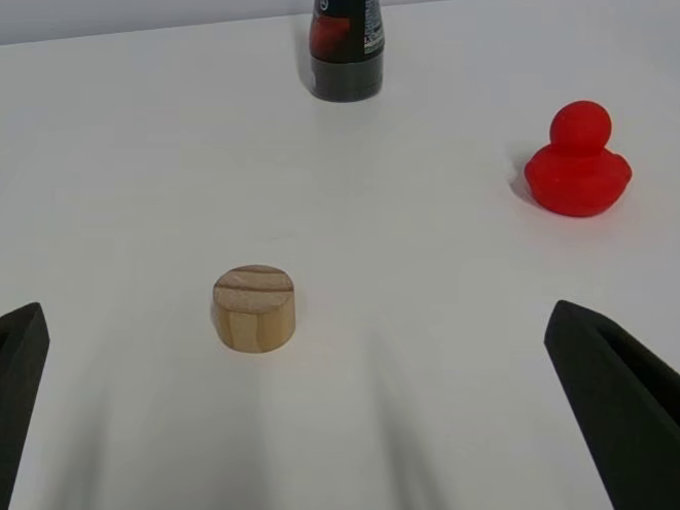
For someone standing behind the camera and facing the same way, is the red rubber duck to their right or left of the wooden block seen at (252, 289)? right
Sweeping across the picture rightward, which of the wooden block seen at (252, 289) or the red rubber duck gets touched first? the wooden block
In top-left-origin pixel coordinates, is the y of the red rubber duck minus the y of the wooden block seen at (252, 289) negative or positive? negative
